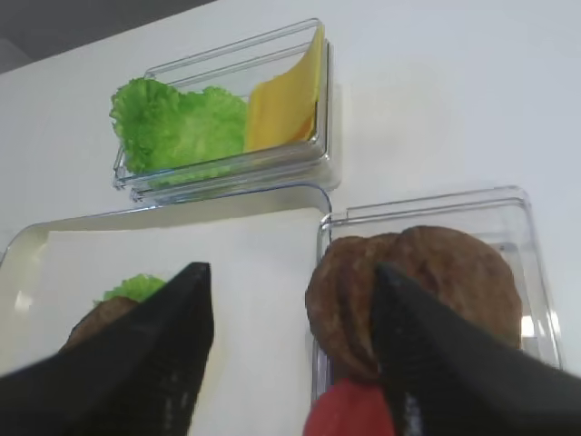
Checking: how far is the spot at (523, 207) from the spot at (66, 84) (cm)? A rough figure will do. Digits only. 63
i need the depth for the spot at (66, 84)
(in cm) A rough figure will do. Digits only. 65
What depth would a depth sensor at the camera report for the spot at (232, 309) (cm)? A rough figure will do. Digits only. 36
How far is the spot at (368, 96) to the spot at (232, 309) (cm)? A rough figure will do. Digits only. 23
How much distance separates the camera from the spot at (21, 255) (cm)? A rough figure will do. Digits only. 48
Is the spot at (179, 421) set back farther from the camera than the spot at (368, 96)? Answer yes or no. No
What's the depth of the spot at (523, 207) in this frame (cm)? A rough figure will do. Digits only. 27
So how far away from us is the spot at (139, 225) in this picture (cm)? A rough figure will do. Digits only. 44
